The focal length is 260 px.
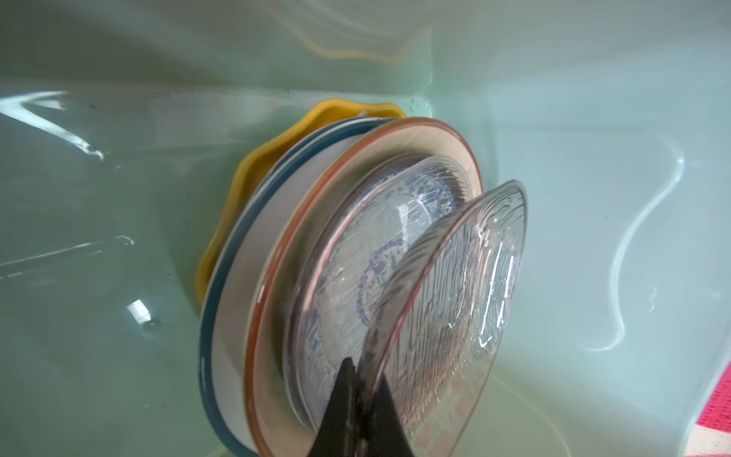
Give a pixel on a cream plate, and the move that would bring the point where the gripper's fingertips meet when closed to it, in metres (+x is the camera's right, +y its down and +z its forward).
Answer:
(415, 138), offset (0.026, -0.087, 0.021)

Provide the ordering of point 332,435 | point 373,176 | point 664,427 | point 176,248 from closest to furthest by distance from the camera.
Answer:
point 332,435, point 373,176, point 176,248, point 664,427

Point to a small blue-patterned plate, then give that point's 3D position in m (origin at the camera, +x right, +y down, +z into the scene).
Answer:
[431,189], at (0.040, -0.018, 0.144)

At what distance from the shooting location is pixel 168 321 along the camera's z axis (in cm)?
13.0

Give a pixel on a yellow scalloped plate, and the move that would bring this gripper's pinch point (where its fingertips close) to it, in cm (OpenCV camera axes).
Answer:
(241,186), offset (-5.2, -6.7, 2.0)

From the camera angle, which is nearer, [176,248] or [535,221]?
[176,248]

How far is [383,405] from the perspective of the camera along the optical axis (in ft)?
0.226

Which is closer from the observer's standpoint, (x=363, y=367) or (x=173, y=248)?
(x=363, y=367)

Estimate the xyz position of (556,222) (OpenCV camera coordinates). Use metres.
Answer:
(0.140, -0.001, 0.181)

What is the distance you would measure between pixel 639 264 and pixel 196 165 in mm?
256

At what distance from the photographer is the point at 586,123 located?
0.155 metres

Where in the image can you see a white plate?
[229, 316]

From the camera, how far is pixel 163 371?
13.3 cm

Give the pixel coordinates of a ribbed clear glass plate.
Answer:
(466, 301)

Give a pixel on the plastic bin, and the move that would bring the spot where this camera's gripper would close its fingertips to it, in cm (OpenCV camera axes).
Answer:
(118, 245), offset (-10.4, -4.2, 1.7)

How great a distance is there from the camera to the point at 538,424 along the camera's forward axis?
17.9 centimetres

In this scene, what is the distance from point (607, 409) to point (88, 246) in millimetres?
313

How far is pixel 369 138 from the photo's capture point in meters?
0.096

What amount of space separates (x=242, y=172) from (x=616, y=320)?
24.5 centimetres

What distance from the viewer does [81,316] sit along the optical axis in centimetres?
10.9

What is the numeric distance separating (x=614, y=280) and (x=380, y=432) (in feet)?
0.633

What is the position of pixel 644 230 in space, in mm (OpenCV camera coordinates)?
(169, 4, 152)

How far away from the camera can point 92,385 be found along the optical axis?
0.381ft
